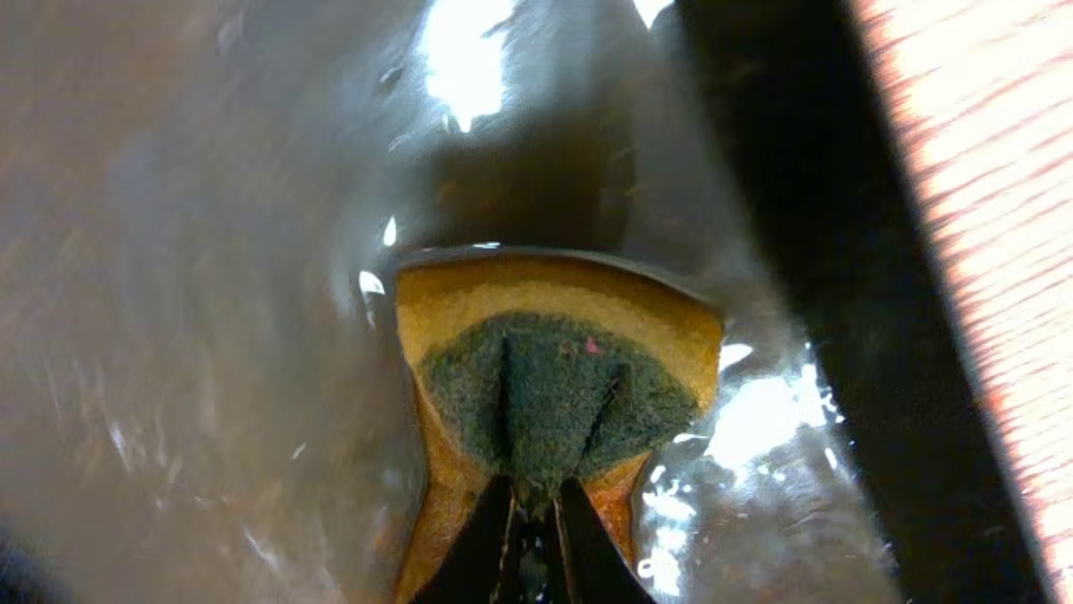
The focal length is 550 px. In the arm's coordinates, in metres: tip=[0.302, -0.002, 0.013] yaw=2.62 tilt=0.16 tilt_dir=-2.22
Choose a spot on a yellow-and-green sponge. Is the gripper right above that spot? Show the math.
Yellow-and-green sponge: at (554, 363)
Spot straight below the gripper: (529, 447)
Gap right in the image: about 0.004 m
Gap up in the image: about 0.024 m
Image right, in the arm's axes = (cos(yaw), sin(yaw)) = (cos(2.62), sin(2.62)) = (-0.867, 0.498)
Image up, in the arm's axes = (-sin(yaw), cos(yaw)) = (-0.498, -0.867)
Move = gap right * image right + gap up * image up = 0.004 * (-0.867, 0.498) + 0.024 * (-0.498, -0.867) = (-0.015, -0.019) m
New position = tip + move = (0.302, -0.002) + (-0.015, -0.019) = (0.287, -0.021) m
Length of the move = sqrt((-0.015)^2 + (-0.019)^2) = 0.024 m
Lined up (within 0.02 m)? 0.024 >= 0.02, so no
